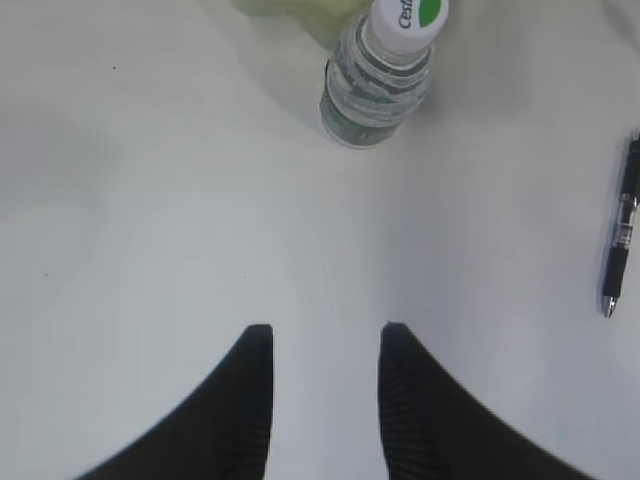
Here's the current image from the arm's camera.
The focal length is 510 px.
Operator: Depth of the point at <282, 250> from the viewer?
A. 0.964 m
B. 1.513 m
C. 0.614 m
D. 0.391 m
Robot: D
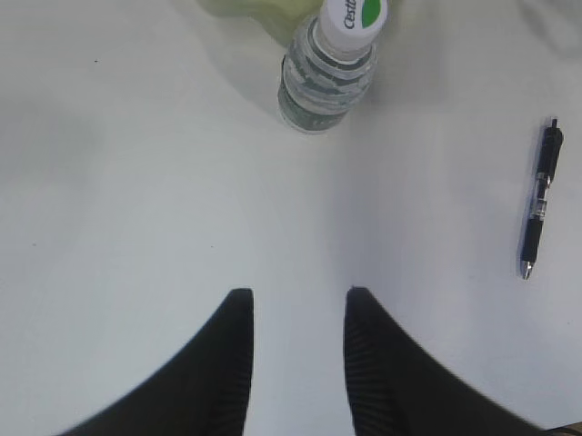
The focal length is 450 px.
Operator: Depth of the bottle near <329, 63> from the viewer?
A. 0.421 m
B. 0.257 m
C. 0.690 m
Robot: B
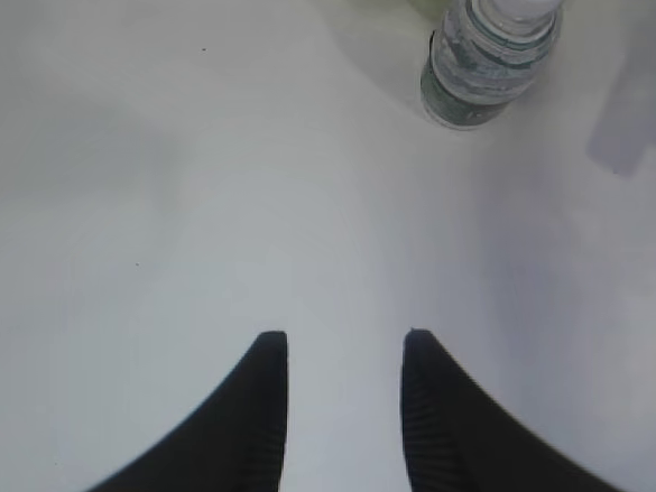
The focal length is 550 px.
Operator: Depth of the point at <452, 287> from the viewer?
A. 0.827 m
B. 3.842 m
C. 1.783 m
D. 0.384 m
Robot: D
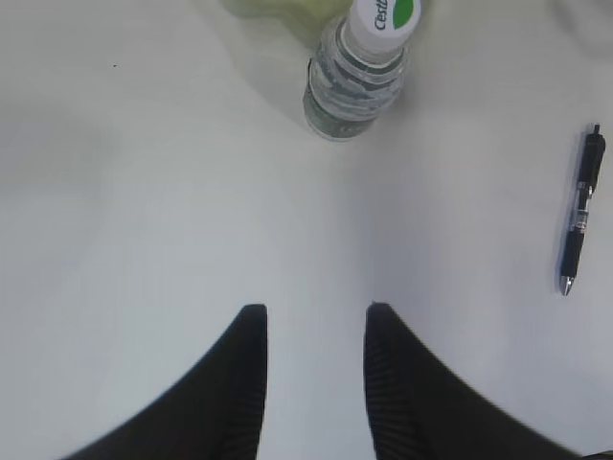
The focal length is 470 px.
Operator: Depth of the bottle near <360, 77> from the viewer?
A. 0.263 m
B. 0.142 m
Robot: A
